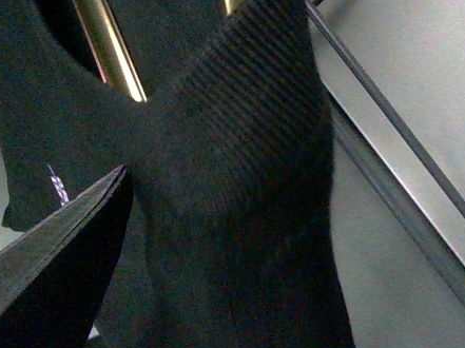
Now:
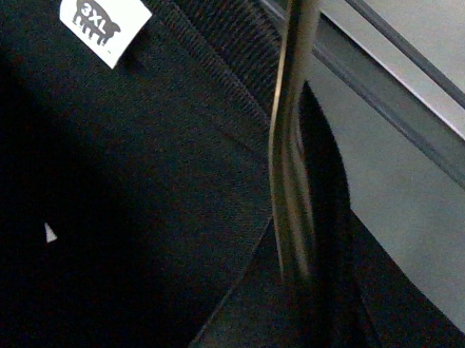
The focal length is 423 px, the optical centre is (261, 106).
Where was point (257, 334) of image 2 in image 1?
on the gripper
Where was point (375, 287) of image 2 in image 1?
on the gripper
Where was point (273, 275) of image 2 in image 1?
on the gripper
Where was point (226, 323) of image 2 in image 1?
on the gripper
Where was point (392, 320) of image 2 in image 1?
on the gripper
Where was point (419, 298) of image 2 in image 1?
on the gripper
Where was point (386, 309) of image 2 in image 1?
on the gripper
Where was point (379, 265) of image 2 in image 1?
on the gripper
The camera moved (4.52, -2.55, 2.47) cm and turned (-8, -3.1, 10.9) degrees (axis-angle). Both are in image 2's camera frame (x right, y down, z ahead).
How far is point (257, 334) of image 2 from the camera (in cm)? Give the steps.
In image 1: it moves with the camera, so can't triangulate
Estimated depth ≈ 5.7 cm
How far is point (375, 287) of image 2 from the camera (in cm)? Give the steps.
In image 1: it moves with the camera, so can't triangulate
Estimated depth ≈ 6.5 cm
